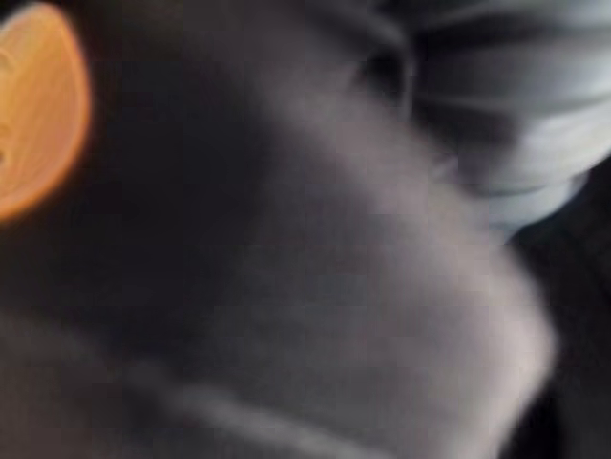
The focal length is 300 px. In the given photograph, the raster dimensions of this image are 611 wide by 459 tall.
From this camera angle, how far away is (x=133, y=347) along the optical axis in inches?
3.25

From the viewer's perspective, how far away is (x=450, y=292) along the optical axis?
2.85 inches

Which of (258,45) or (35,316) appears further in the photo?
(35,316)

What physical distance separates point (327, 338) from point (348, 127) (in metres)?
0.047

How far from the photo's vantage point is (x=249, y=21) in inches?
2.01

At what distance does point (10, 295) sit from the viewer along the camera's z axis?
81 mm

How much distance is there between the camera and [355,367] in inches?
2.11

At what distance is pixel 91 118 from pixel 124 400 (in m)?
0.072

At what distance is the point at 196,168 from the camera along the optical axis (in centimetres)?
6.7

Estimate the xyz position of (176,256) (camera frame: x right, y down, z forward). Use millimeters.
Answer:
(-28, 2, 63)

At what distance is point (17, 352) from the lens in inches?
3.10

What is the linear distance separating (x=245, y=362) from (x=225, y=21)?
63 mm

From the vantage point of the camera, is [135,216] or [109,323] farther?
[109,323]

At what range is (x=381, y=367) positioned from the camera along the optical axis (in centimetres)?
4.8

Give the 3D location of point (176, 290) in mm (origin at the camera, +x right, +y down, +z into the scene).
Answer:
(-31, 10, 69)

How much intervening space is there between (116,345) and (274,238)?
56mm

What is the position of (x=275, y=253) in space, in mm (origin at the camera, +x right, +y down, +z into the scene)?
(-8, 1, 66)

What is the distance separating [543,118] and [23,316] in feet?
0.478

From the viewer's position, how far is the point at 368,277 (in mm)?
69

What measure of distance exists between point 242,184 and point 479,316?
0.054 m
